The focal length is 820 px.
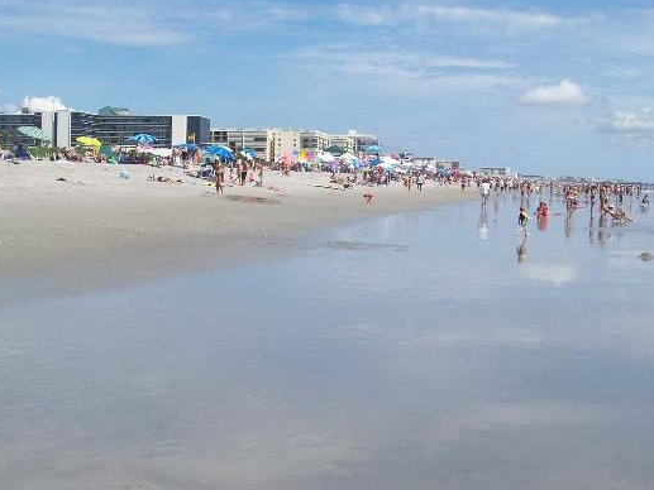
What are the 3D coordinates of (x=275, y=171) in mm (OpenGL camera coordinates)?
(-4348, 6206, -68617)

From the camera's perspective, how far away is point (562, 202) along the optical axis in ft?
180

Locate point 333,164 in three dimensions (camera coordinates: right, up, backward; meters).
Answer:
(0.62, 7.84, -79.72)

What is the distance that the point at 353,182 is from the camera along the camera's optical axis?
61019 millimetres

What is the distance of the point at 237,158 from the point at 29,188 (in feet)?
93.0

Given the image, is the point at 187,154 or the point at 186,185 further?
the point at 187,154

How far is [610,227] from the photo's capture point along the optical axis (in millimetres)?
27974

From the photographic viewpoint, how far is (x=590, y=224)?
28997mm

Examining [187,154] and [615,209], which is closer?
[615,209]

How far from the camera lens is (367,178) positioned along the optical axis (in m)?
66.9

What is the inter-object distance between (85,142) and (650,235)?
1642 inches

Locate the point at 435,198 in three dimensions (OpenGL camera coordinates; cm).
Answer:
(695, 295, -5201)

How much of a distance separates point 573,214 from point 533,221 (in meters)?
8.37

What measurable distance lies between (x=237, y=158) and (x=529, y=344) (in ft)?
151

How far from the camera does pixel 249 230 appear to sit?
18.9 m

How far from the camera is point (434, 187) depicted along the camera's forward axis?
79.0 metres

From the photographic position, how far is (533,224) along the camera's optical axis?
27.9 meters

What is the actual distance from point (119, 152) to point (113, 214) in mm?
44610

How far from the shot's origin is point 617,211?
32.3 m

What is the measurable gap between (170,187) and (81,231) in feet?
63.6

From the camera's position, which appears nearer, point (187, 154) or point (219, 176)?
point (219, 176)
